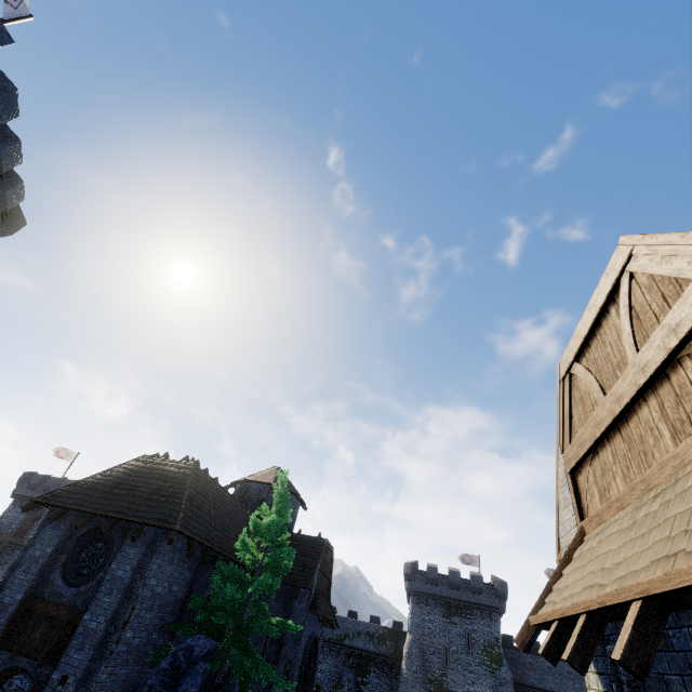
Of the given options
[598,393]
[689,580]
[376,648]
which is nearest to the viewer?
[689,580]

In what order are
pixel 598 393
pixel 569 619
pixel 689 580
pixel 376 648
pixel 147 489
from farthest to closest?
1. pixel 376 648
2. pixel 147 489
3. pixel 598 393
4. pixel 569 619
5. pixel 689 580

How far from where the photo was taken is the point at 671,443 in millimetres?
3869

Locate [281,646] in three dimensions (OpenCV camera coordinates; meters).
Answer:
(-3.72, 17.36, 20.02)

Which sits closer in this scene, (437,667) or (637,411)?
(637,411)

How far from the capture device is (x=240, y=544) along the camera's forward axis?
48.1ft

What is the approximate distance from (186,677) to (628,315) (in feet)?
48.6

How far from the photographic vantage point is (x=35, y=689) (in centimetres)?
1083

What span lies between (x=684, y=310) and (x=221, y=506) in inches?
779

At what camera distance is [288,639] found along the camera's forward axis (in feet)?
65.6

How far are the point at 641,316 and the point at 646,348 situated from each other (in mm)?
542

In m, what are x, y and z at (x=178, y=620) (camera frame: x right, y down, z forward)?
(-6.77, 11.10, 14.02)

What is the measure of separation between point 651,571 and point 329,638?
51.4 metres

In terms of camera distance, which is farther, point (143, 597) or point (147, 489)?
point (147, 489)

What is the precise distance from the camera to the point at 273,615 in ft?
68.9

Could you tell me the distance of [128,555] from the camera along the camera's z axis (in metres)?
12.9

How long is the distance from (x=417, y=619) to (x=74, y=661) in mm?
39696

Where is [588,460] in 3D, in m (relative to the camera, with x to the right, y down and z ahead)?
(4.05, 1.90, 5.77)

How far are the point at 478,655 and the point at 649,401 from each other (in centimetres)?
4735

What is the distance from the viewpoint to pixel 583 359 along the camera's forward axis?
619 cm

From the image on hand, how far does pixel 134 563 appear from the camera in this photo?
1262 centimetres

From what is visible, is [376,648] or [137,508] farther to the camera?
[376,648]

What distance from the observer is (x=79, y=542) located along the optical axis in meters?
13.8
